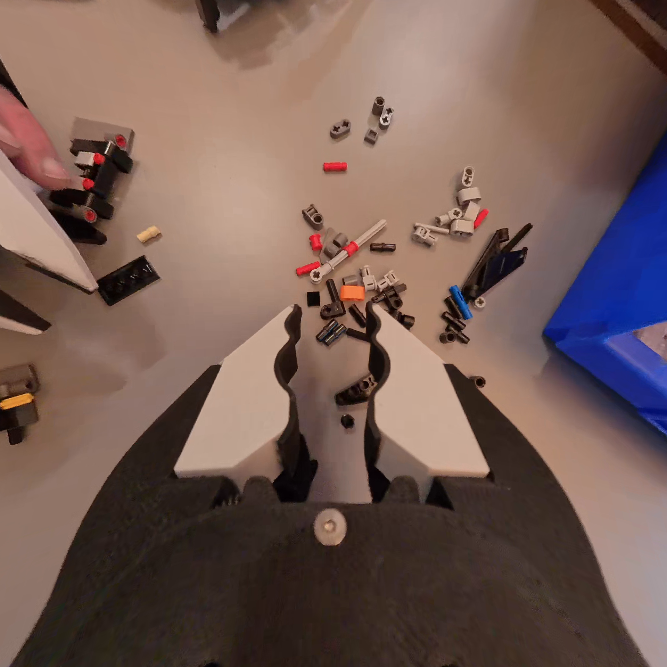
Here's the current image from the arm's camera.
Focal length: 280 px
range the black beam at (x=355, y=389) to pixel (x=139, y=6) ... 29 cm
the black beam at (x=355, y=389) vs pixel (x=441, y=164) nearer ... the black beam at (x=355, y=389)
estimated depth of pixel (x=400, y=388) ... 8 cm
the tan pin at (x=148, y=233) depth (from camera) ... 17 cm
camera-to-pixel (x=617, y=595) distance ... 17 cm
est. distance pixel (x=617, y=595) to the tan pin at (x=148, y=233) ... 36 cm
